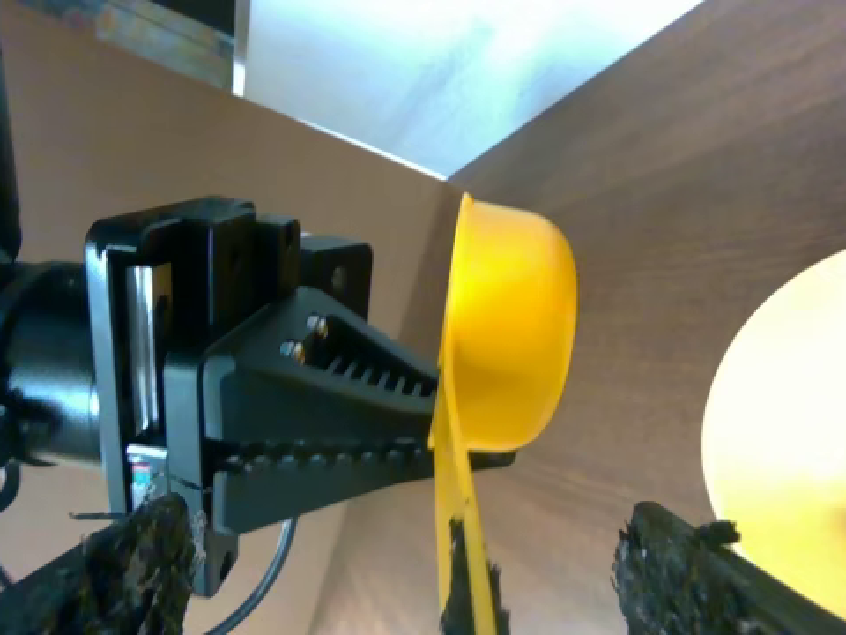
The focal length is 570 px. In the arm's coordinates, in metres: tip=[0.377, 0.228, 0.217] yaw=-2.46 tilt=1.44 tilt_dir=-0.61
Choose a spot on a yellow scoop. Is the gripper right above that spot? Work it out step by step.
Yellow scoop: pixel (513, 293)
Where the gripper would land: (435, 532)
Offset right in the image ≈ 0.019 m
Offset up in the image ≈ 0.047 m
Image right, in the arm's axes = (cos(yaw), sin(yaw)) = (cos(-2.46), sin(-2.46)) = (-0.777, -0.630)
Image up, in the arm's axes = (-sin(yaw), cos(yaw)) = (0.630, -0.777)
Move = offset right × image right + offset up × image up = 0.019 × (-0.777, -0.630) + 0.047 × (0.630, -0.777) = (0.015, -0.048) m
Goal = tip + move = (0.377, 0.228) + (0.015, -0.048) = (0.392, 0.180) m
Length of the move = √(0.015² + (-0.048)²) = 0.050 m
Lined up (within 0.02 m)? 0.050 ≥ 0.02, so no
